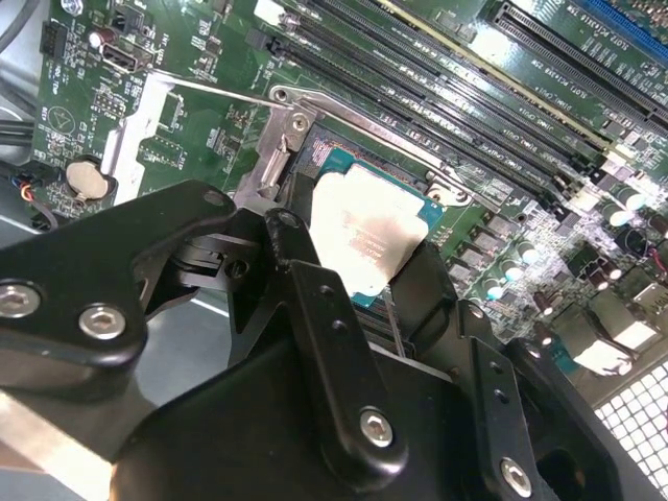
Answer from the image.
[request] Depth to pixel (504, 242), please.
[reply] 20.7 centimetres
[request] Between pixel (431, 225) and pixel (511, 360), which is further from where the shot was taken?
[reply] Pixel (431, 225)
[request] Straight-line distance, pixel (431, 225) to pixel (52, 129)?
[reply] 17.9 centimetres
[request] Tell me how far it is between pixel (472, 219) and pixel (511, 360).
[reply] 10.4 centimetres
